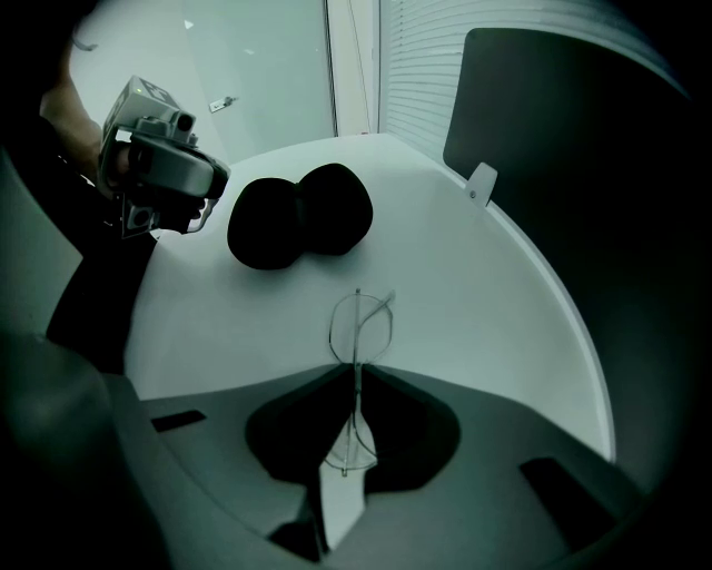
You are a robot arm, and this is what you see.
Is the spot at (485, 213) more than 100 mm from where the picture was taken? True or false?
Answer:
true
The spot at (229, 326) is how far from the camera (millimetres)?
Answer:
137
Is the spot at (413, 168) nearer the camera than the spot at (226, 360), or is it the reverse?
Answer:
spot at (226, 360)
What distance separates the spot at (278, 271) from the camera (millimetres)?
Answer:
161
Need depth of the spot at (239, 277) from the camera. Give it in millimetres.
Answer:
163
